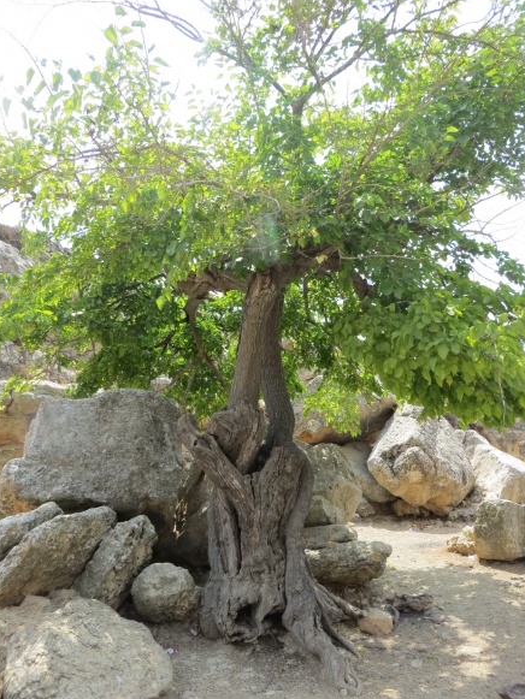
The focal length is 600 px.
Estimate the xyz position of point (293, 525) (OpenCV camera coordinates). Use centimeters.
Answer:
(33, 190, 650)

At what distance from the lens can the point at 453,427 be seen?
1581 cm

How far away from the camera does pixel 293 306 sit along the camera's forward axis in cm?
914

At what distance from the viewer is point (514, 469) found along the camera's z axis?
13222 millimetres

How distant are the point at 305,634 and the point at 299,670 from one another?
309 millimetres

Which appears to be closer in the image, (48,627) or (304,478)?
(48,627)

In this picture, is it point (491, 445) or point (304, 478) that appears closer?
point (304, 478)

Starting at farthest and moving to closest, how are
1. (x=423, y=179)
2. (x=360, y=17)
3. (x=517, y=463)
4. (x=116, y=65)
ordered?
1. (x=517, y=463)
2. (x=423, y=179)
3. (x=360, y=17)
4. (x=116, y=65)

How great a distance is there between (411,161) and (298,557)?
4.18 meters

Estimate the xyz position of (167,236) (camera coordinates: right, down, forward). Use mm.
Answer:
(-926, -1109, 5905)

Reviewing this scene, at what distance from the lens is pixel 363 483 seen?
14.3 m

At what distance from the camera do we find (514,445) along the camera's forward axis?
17.2 m

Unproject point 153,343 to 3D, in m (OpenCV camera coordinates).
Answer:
(-1.59, -0.09, 8.77)

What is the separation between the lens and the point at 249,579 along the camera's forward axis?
6022 mm

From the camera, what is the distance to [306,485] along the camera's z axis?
6843mm

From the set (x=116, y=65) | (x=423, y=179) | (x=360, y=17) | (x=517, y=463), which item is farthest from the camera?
(x=517, y=463)

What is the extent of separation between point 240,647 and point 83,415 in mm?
3030

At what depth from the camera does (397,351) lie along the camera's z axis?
5313 millimetres

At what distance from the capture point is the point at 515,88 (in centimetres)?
611

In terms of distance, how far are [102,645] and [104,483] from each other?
2232 millimetres

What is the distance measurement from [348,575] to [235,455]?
6.74 ft

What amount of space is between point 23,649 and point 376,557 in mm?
4078

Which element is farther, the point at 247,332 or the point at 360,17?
the point at 247,332
